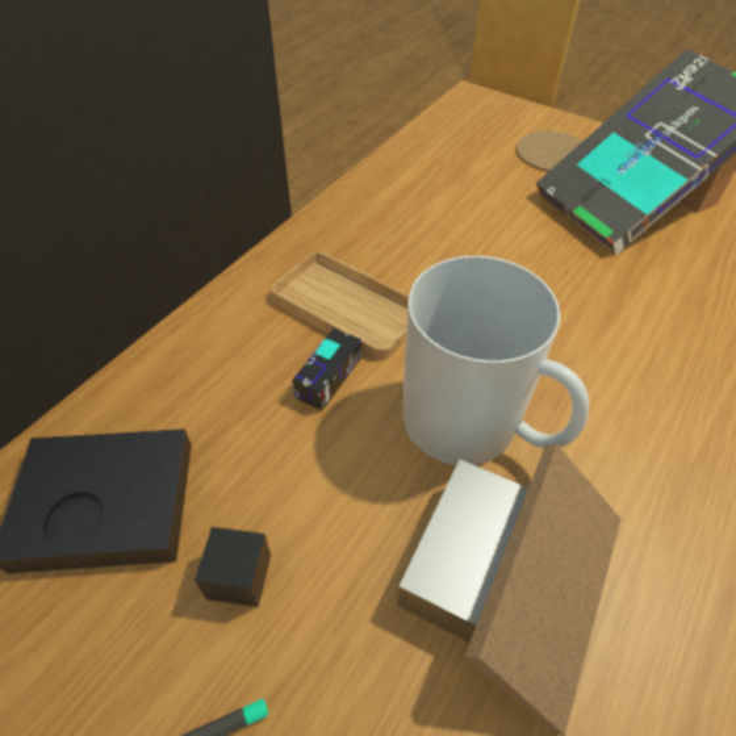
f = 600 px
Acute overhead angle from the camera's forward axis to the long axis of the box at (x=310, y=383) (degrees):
28
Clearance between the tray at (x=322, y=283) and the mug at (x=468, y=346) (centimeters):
3.5
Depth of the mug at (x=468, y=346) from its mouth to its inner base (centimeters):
11.7
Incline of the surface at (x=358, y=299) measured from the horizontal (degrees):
0
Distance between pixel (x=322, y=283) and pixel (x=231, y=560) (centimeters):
28.2
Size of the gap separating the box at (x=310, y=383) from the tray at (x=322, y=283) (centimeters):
0.6
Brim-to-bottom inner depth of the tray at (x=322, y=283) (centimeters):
1.2
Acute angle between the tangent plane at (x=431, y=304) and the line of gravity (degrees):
0
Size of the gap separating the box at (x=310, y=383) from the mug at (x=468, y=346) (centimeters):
5.0
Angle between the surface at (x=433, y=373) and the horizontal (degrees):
90
